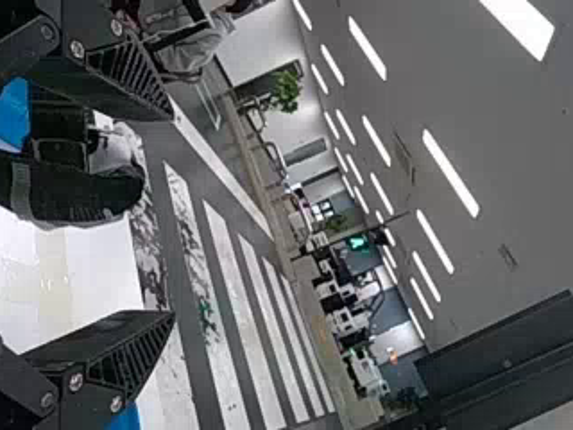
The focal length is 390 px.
farther of the surface at column 520, row 325 and the surface at column 248, row 92: The surface at column 248, row 92
distance camera to the surface at column 543, row 158: 2.8 m
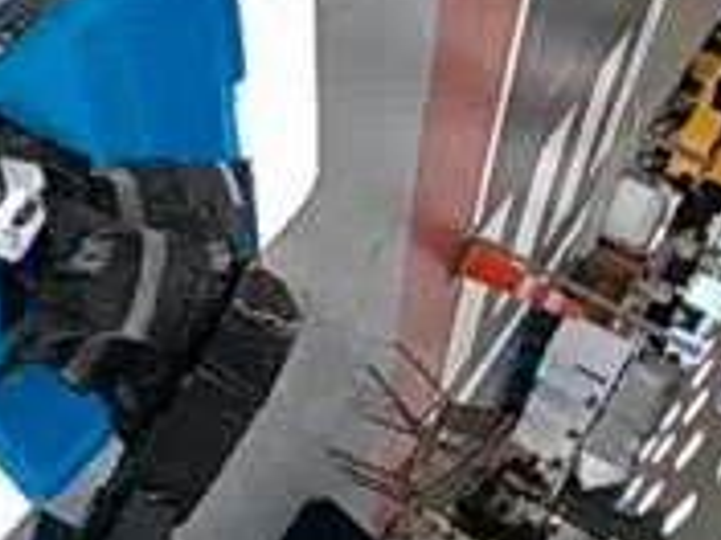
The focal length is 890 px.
farther of the surface at column 165, row 71 and the surface at column 370, row 411: The surface at column 370, row 411
distance camera to the surface at column 694, row 362: 9.1 m
